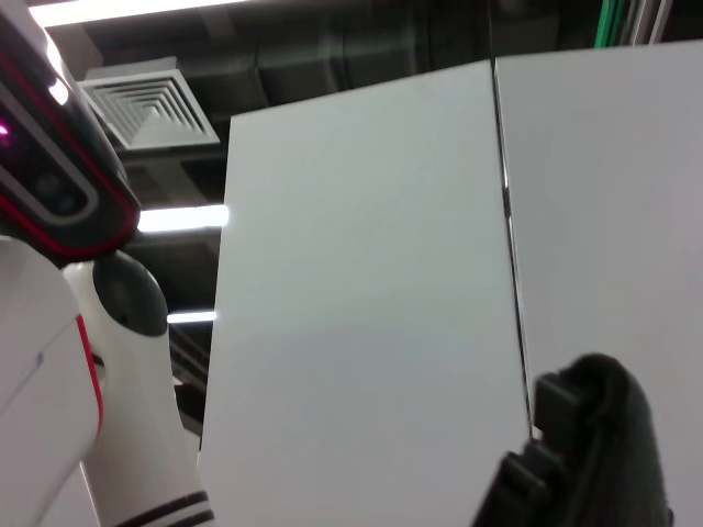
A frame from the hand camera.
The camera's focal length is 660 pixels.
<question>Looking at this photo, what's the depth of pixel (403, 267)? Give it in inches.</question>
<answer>30.7</answer>
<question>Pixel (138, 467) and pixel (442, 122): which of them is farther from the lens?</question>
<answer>pixel (442, 122)</answer>
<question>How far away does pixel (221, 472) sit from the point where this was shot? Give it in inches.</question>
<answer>29.9</answer>
